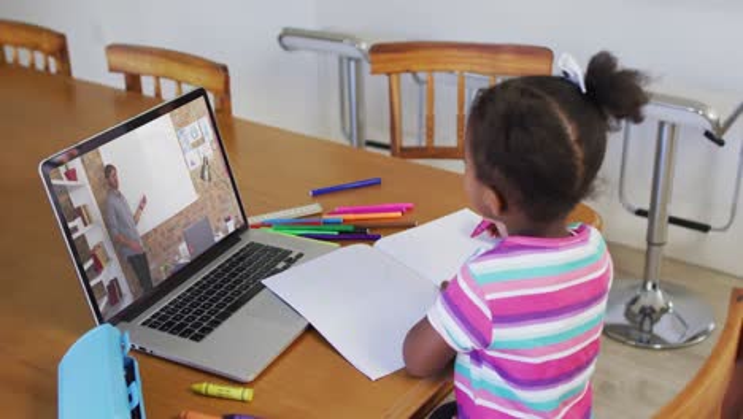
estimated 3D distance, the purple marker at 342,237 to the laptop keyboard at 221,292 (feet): 0.8
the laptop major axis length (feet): 1.3
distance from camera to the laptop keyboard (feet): 5.9
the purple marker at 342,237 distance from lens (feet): 6.5
